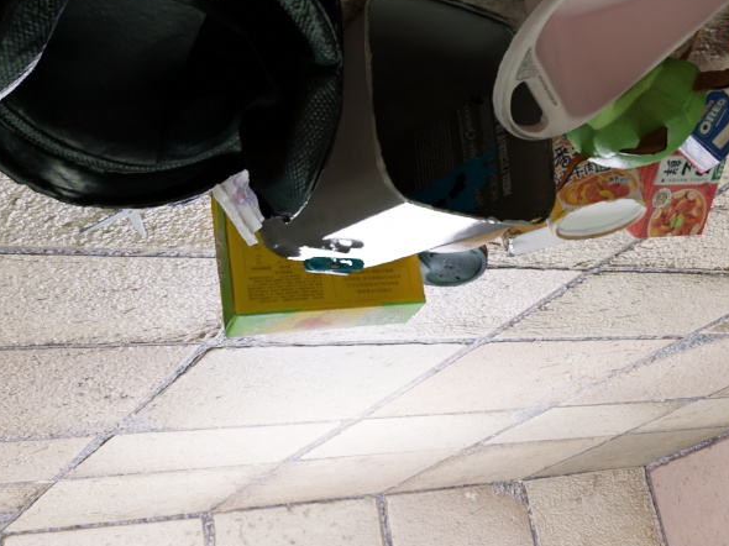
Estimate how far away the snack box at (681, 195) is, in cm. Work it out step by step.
Edges: (637, 171), (723, 171)
Real span ≈ 10.1 cm
Span in the image = 723 − 637 = 86 px
Focal length ≈ 1130 px
Depth = focal length × real span / span in the image = 1130 × 10.1 / 86 = 132.7 cm
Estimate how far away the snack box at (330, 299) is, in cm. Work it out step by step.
Edges: (217, 268), (420, 270)
Real span ≈ 21.8 cm
Span in the image = √((420 − 217)² + (270 − 268)²) = 203 px
Depth = focal length × real span / span in the image = 1130 × 21.8 / 203 = 121.3 cm
